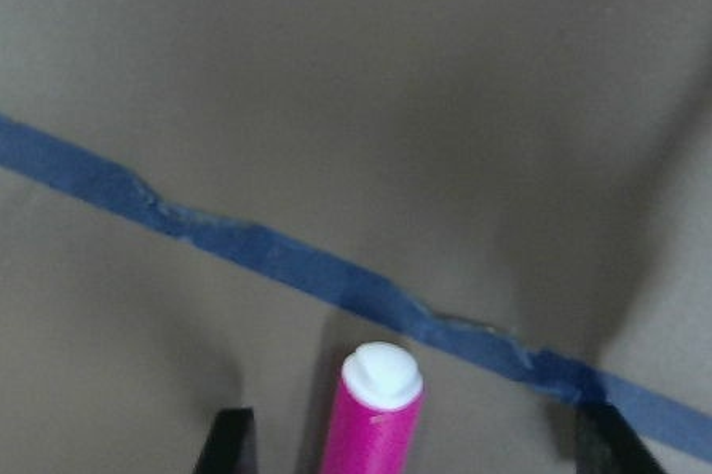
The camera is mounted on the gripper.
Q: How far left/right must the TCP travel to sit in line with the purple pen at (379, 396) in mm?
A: 8 millimetres left
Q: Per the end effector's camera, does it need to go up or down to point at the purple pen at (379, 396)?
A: up
